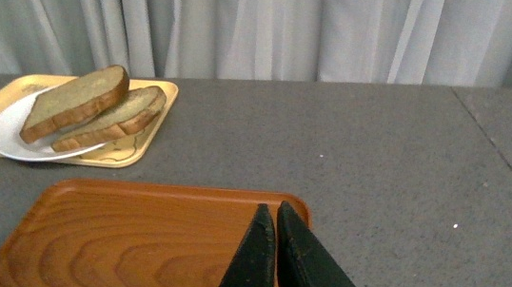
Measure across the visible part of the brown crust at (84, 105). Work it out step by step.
Real size ≈ 15.1 cm
Edges: (23, 139), (128, 82)
Apparent size = √((128 − 23)² + (139 − 82)²) = 119 px
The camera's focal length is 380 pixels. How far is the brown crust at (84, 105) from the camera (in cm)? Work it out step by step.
Depth = focal length × real size / apparent size = 380 × 15.1 / 119 = 48.2 cm
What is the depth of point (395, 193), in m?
0.445
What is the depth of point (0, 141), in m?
0.520
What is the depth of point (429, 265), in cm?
36.2
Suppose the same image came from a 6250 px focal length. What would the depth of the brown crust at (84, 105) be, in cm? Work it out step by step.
Depth = focal length × real size / apparent size = 6250 × 15.1 / 119 = 793.1 cm
